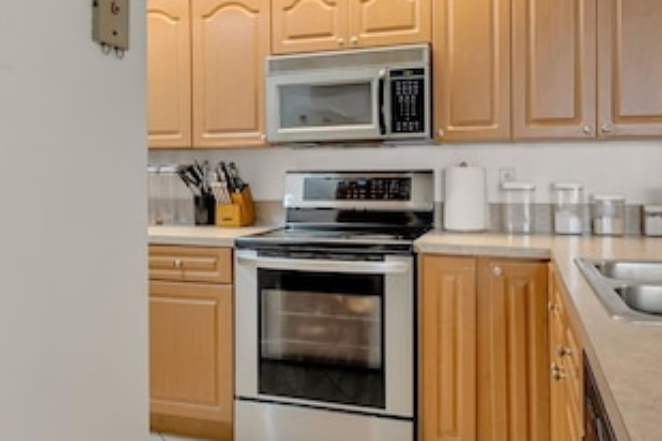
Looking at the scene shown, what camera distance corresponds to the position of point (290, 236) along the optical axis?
2597 mm

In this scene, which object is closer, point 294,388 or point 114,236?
point 114,236

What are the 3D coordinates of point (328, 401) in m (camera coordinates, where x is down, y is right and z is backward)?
(0.71, 0.00, -2.40)

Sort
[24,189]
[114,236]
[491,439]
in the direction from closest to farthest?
[24,189], [114,236], [491,439]

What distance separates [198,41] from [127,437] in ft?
7.09

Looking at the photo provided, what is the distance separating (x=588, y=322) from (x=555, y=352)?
685 mm

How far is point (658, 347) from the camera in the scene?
89 cm

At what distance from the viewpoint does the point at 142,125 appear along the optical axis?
1.20 metres

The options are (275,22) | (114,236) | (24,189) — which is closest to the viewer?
(24,189)

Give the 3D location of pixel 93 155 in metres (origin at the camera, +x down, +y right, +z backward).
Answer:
(-0.12, -0.42, -1.06)

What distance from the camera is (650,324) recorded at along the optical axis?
102cm

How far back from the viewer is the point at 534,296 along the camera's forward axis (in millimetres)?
2149

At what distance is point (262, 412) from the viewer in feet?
8.17

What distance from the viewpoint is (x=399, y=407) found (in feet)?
7.55

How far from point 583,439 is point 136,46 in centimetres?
115

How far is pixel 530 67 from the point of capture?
7.93ft

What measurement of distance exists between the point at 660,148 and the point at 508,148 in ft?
2.11

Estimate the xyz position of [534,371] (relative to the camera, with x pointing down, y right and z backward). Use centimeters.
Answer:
(54, 74, -217)

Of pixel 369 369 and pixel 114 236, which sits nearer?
pixel 114 236

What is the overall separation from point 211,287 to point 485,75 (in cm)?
149

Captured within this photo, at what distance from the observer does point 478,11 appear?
246cm

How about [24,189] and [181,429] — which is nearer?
[24,189]

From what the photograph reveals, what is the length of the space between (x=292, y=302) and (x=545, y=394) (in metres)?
1.02
